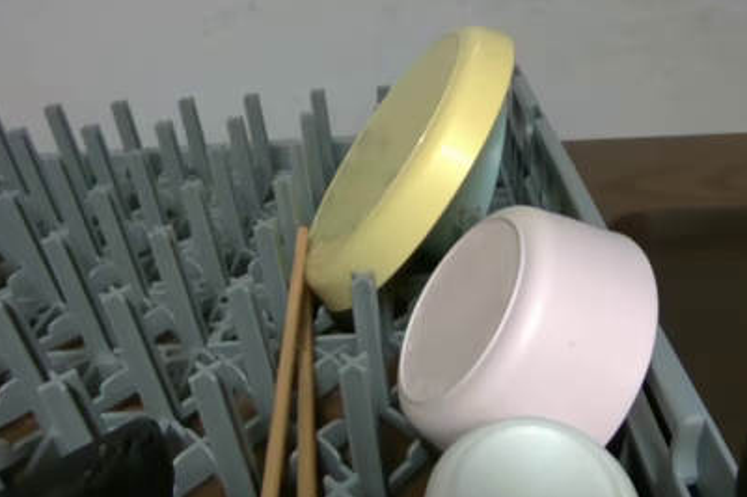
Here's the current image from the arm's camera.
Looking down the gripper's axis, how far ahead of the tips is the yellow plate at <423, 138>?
7.6 in forward.

